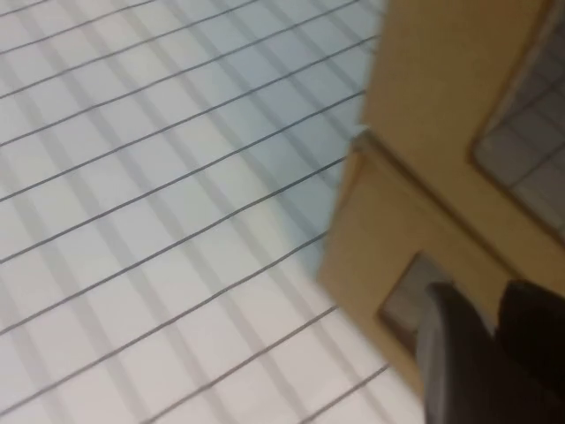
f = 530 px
Operator: Which is further into the scene, the spot at 318,196 or the shoe box at 441,87?
Robot: spot at 318,196
Operator: Find the distance between the spot at 380,314 and the camera. Use m. Digits only.
Robot: 0.316
Operator: Give the depth of the spot at 482,16 relative to the camera. Use m. Digits only.
Robot: 0.148
Operator: How far do you reckon the spot at 380,314 is from the shoe box at 441,87 in m? Digits only.
Robot: 0.172
Operator: How far does the spot at 355,143 lie from the point of view of this shot in m? Digits only.
Robot: 0.242
Operator: Estimate the distance that separates the spot at 324,26 and the spot at 283,132. Use m. Digits only.
Robot: 0.145
Operator: Measure the straight-line distance from the spot at 355,143 to the spot at 482,16. Use m. Digits only.
Robot: 0.098
Operator: I'd like the distance from the camera to the spot at 324,26. Use m. Digits only.
Robot: 0.525
